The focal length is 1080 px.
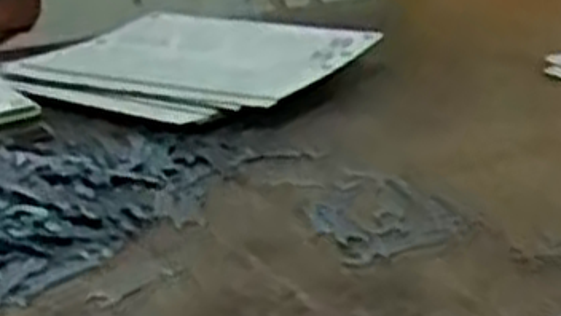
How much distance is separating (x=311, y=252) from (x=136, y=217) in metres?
0.18

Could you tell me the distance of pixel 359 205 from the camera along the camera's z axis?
3.365ft

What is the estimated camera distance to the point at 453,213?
100.6cm

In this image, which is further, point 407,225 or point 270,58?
point 270,58

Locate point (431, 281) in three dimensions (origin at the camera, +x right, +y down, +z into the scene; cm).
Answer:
(12.1, 10.0, 86.1)

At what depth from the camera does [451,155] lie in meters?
1.21

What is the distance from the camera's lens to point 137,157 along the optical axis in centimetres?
117.0

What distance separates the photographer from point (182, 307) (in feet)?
2.79

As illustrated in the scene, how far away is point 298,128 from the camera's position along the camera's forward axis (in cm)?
122.2

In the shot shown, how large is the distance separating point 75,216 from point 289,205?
0.20m

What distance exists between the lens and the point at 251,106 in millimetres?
1249

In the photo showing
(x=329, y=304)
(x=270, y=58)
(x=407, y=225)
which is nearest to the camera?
(x=329, y=304)

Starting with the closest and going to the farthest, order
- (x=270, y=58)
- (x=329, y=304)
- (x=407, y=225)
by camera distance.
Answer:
(x=329, y=304)
(x=407, y=225)
(x=270, y=58)

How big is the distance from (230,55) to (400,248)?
1.979ft

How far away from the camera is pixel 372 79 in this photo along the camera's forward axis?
4.653ft

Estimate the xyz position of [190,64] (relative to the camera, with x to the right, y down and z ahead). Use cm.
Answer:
(-11.5, -12.1, 143.5)

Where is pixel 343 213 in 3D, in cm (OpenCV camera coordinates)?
(5.9, 5.2, 101.5)

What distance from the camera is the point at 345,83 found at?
4.530 ft

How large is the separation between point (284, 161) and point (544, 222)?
28.9 cm

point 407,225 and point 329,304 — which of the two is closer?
point 329,304

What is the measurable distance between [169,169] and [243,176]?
0.247ft

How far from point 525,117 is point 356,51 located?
0.28 m
